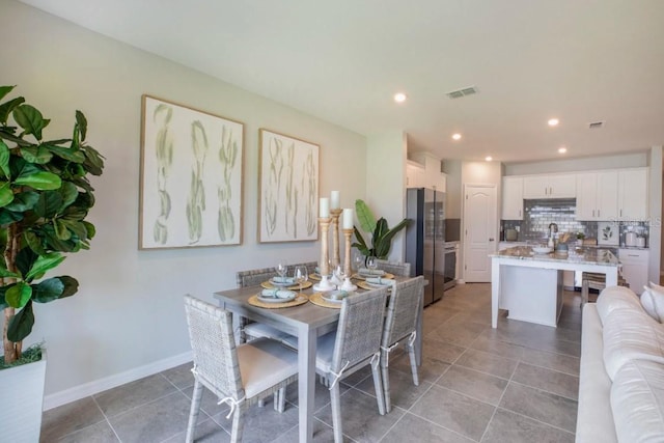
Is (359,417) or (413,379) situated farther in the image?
(413,379)

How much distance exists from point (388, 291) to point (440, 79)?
2.01 m

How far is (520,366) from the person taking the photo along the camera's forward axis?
284cm

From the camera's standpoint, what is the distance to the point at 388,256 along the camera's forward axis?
4676 mm

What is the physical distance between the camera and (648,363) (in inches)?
43.7

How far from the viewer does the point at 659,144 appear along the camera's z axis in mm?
4895

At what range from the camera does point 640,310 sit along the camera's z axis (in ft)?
5.69

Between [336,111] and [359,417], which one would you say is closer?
[359,417]

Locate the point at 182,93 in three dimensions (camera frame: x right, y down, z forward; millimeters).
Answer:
(-1314, -1119, 2746)

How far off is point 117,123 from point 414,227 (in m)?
3.70

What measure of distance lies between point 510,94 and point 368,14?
1962mm

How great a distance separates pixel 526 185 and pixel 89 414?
290 inches

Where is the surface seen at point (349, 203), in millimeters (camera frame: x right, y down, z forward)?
(249, -257, 4559)

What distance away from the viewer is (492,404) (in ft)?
7.36

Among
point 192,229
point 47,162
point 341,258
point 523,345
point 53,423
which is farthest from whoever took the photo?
point 341,258

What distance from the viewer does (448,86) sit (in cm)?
304

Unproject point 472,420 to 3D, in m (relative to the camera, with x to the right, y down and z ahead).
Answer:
(0.92, 1.31, 2.06)

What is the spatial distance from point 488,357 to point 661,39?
285 cm

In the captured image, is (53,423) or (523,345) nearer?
(53,423)

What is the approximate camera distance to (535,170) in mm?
6543

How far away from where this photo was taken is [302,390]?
1.66 metres

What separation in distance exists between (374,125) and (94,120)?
3118mm

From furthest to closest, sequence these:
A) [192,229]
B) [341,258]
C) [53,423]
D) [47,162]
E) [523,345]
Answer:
[341,258]
[523,345]
[192,229]
[53,423]
[47,162]
